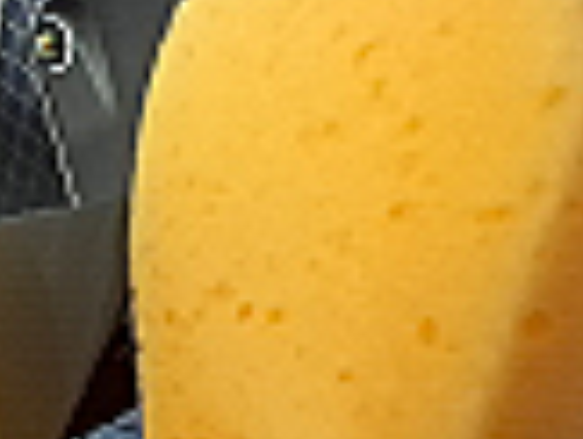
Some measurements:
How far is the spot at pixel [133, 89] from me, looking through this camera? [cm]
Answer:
Roughly 60.2 cm.
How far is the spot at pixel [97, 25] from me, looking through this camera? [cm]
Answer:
Roughly 61.7 cm.
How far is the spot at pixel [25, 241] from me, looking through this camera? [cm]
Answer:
Roughly 18.1 cm.
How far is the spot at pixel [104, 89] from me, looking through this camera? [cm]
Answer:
Roughly 62.4 cm.
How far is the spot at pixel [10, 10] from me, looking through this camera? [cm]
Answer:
Roughly 106.4 cm.
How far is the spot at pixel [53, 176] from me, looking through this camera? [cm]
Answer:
Roughly 111.0 cm.
